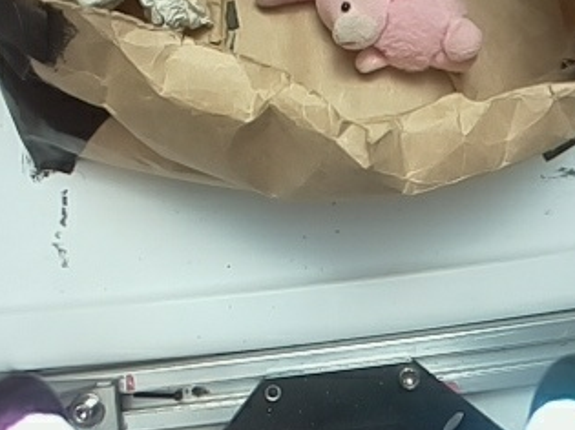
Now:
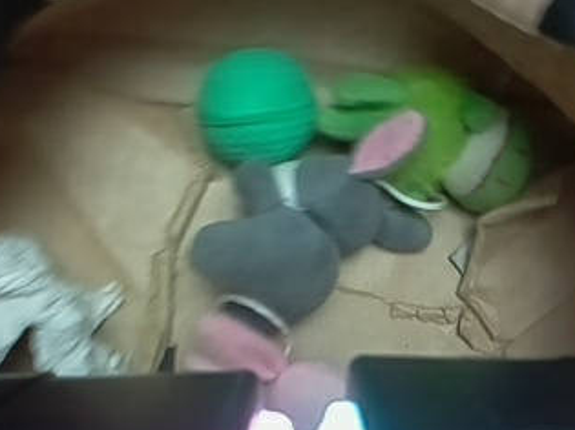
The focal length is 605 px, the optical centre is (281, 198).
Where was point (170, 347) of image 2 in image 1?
[230, 0]
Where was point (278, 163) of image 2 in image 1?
out of view
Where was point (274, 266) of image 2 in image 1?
out of view
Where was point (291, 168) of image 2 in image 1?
out of view
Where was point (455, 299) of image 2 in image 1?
out of view
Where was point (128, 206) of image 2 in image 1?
out of view
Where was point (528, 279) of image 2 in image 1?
out of view
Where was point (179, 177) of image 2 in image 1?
out of view
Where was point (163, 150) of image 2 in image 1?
out of view
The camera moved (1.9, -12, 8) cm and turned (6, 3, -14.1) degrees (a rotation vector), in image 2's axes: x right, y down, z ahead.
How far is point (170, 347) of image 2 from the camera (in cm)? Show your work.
Match in image 1: (230, 0)
Lens distortion: small
With the camera's turn undone = (230, 0) rotated by (-6, -3, 14.1) degrees = (241, 57)
Disparity in y = 57 − 347 = -290 px
Pixels from centre = 57 − 198 = -141 px
Depth = (focal length × move down − pixels from centre × move ahead) ÷ disparity = (605 × (-12) − (-141) × 8) ÷ (-290) = (-7260 − (-1128)) ÷ (-290) = -6132 ÷ (-290) = 21.1 cm
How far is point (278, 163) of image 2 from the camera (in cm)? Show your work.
Match in image 1: out of view, so can't triangulate
Depth ≈ 19.5 cm
